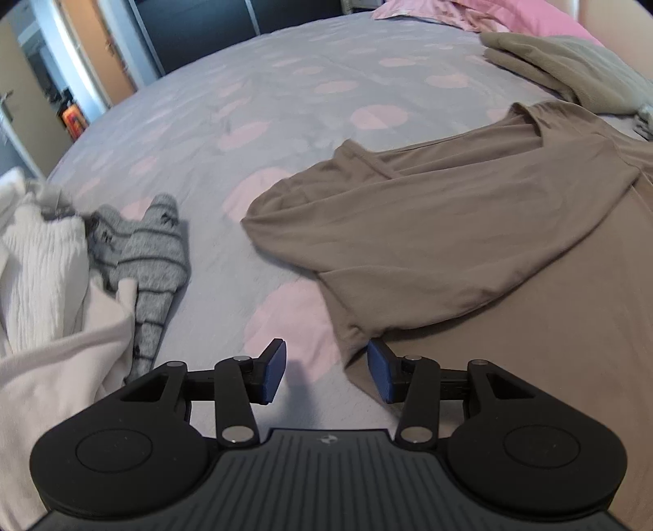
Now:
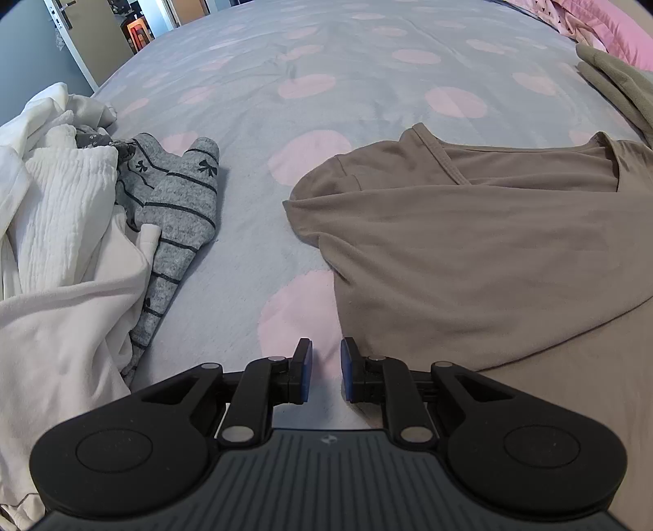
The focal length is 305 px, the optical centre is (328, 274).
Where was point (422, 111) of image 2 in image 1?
[349, 132]
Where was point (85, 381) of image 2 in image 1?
hidden
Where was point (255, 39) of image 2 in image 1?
[187, 105]
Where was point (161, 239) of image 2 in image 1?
[139, 290]
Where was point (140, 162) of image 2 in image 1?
[104, 233]
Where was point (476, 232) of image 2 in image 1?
[419, 214]
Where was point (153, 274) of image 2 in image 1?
[137, 324]
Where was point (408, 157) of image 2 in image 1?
[344, 170]
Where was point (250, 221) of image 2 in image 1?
[217, 258]
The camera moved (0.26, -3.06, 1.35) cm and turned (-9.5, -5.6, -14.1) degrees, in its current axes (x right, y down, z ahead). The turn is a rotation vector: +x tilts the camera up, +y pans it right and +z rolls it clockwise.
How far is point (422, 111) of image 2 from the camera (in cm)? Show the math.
In image 1: (349, 132)
Lens distortion: too large to triangulate
Estimated depth ≈ 27.0 cm
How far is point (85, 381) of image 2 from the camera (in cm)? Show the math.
In image 1: hidden, so can't triangulate
Estimated depth ≈ 12.3 cm
